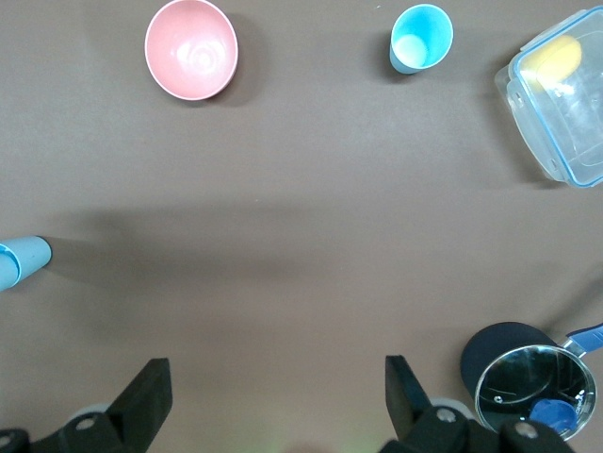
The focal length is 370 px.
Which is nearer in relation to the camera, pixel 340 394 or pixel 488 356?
pixel 488 356

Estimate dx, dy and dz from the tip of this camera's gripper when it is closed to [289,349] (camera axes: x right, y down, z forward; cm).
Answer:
(-1.4, 15.5, 48.0)

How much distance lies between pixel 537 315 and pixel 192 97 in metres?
0.649

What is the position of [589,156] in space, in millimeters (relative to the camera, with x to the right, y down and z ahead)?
(385, -97, 486)

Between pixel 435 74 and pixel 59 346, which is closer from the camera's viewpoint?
pixel 435 74

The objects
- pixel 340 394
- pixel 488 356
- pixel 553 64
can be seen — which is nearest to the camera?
pixel 553 64

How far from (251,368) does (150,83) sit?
509 mm

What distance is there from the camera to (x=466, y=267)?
58.9 centimetres

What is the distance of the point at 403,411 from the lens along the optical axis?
12.2 centimetres

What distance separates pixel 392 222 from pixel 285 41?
31.9 centimetres

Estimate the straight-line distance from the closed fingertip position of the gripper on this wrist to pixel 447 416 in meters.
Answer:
0.081

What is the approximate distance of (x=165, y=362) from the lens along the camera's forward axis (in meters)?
0.150

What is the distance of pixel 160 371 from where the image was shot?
0.453 ft

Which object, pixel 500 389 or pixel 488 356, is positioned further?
pixel 500 389

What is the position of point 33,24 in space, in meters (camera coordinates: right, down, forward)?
(-0.419, -0.316, 0.561)

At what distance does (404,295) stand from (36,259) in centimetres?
61.1

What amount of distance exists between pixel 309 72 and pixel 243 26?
0.118 meters

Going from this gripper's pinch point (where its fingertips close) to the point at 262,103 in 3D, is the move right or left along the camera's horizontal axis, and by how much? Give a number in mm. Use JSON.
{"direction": "left", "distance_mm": 53}

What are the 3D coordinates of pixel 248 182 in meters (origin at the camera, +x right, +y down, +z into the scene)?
(-0.089, -0.073, 0.587)

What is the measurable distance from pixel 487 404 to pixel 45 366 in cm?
79.7

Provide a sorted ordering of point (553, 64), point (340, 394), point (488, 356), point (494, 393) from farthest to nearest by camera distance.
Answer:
point (340, 394), point (494, 393), point (488, 356), point (553, 64)

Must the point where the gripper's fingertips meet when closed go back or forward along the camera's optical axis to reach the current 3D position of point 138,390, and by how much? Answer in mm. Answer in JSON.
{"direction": "back", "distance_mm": 42}

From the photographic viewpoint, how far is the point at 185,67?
545mm

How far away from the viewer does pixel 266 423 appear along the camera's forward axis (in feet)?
2.231

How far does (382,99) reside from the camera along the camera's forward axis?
1.789ft

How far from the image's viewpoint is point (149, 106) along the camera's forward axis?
57.4cm

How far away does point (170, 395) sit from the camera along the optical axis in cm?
14.9
